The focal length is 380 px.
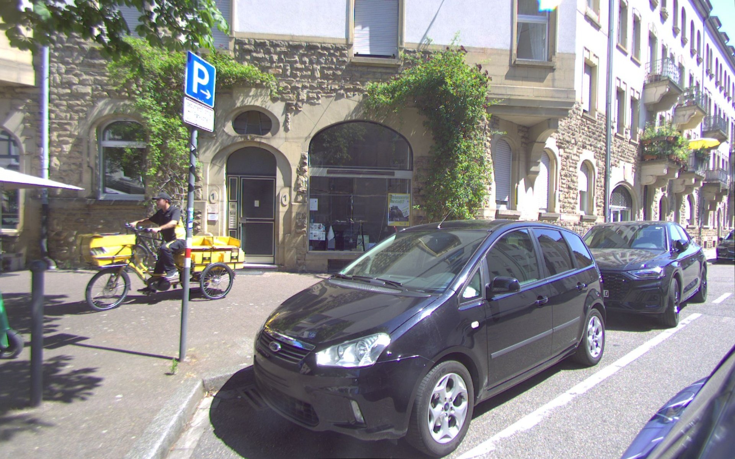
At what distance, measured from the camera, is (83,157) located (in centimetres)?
933

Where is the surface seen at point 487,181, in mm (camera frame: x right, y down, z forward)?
(3259, -1099, 9907)

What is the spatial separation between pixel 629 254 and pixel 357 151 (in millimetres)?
10383

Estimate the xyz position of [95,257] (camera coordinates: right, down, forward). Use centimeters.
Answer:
(-364, 43, 519)

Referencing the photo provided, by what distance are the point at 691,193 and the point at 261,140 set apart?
27.1m

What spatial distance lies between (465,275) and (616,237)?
472cm

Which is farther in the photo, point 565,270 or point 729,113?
point 729,113

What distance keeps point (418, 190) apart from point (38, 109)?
9.59 metres

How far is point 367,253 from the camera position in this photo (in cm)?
404

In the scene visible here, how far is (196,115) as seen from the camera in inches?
151

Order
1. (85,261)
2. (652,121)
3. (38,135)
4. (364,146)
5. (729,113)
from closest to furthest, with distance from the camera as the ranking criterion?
(85,261)
(38,135)
(364,146)
(652,121)
(729,113)

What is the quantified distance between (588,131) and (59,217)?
16940mm

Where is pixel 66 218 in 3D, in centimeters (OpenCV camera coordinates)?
(-722, -15, 929)

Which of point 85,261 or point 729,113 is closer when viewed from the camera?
point 85,261

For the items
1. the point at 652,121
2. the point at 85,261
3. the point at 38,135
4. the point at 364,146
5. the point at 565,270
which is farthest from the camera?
the point at 652,121

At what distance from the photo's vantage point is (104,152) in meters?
11.4

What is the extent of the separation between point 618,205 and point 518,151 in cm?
928

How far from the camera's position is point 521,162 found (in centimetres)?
1141

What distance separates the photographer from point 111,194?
967cm

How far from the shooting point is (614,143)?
1592 cm

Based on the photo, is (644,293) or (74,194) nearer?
(644,293)

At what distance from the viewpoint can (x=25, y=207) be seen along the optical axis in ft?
30.2

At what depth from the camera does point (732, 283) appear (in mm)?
9726
